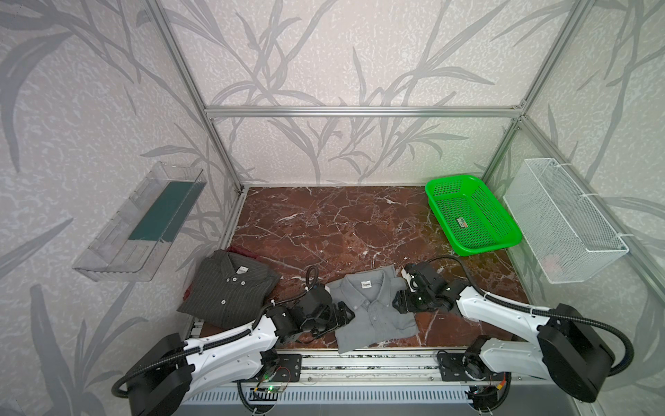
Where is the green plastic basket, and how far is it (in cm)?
(470, 219), 111.5 cm
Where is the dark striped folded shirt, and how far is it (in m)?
(228, 280), 0.872 m
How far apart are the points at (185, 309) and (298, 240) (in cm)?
43.8
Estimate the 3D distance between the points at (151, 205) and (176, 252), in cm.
19.5
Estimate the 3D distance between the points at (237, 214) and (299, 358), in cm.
68.9
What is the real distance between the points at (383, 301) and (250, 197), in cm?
77.5
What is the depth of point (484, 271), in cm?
96.6
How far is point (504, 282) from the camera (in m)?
0.94
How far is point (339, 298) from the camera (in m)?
0.86
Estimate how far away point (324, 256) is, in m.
1.00
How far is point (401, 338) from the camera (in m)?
0.81
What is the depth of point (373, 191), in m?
1.23
